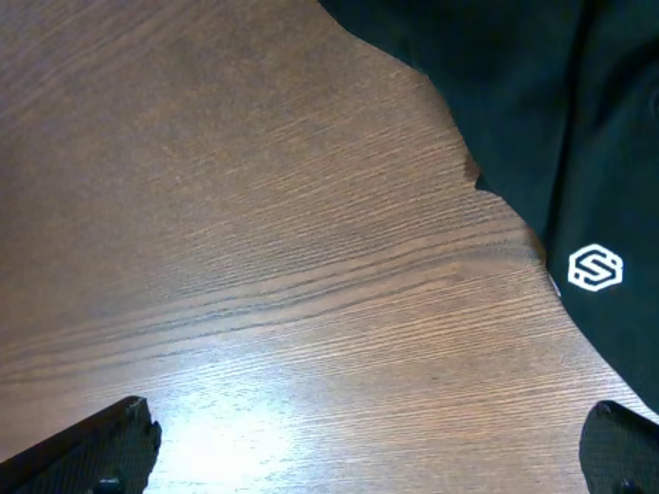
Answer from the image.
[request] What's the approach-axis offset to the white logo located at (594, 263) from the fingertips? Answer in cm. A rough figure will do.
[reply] That'd be 11 cm.
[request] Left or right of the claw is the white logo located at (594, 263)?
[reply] It's right for the white logo located at (594, 263).
